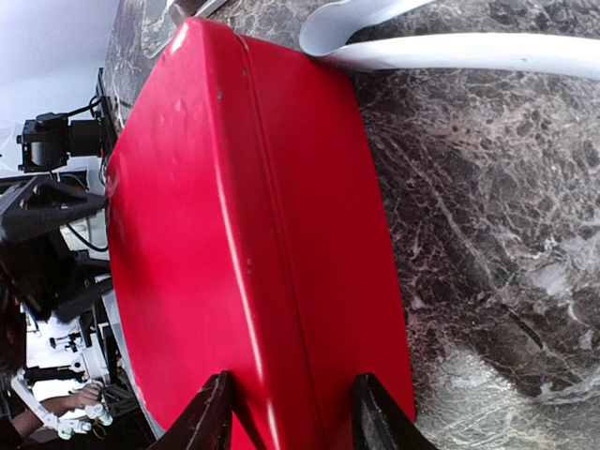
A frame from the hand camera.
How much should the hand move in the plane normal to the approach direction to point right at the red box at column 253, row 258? 1.0 centimeters left / 4.5 centimeters up
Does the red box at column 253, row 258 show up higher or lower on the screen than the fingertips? higher
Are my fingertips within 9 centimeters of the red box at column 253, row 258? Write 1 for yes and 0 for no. 1
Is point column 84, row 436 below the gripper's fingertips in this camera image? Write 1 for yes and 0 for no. 1
